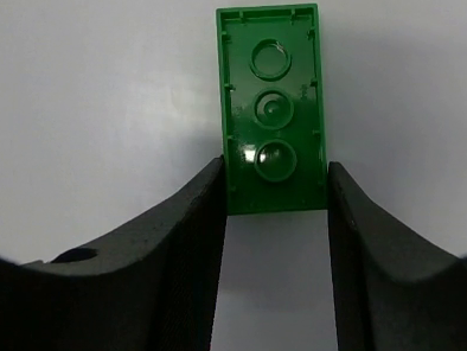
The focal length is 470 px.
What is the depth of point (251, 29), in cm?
13.4
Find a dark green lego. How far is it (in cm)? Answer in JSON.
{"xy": [269, 46], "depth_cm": 13.4}
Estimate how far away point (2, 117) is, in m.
0.146
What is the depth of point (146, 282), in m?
0.067
